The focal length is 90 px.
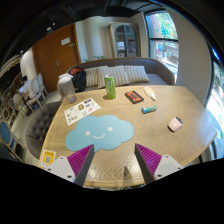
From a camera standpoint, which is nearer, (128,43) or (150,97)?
(150,97)

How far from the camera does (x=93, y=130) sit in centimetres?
39.3

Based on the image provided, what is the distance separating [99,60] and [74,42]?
1.82 m

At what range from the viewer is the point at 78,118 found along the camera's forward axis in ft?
1.52

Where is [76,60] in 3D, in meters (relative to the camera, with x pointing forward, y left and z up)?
(2.436, 1.222, 1.755)

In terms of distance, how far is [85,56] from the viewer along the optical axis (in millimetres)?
2376

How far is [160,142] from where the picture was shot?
0.31m

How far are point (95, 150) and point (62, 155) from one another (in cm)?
15.9

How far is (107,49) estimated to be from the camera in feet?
7.61

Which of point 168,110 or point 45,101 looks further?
point 45,101

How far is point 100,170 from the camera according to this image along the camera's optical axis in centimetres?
25.5

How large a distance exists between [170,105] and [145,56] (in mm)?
2287

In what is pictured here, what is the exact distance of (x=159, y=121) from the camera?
387mm

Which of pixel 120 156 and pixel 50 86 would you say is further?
pixel 50 86

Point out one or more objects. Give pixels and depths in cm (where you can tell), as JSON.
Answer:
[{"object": "chair", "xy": [35, 125]}, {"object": "printed sheet", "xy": [80, 110], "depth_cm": 51.6}, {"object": "yellow card", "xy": [48, 157], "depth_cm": 28.8}, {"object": "grey sofa", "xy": [126, 63], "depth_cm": 136.9}, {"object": "dark book", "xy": [134, 97], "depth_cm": 52.9}, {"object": "green bottle", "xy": [110, 87], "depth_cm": 50.8}]

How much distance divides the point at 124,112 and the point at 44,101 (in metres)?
3.07

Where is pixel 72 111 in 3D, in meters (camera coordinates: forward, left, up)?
(0.519, 0.253, 0.002)

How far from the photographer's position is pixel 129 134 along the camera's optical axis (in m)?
0.35
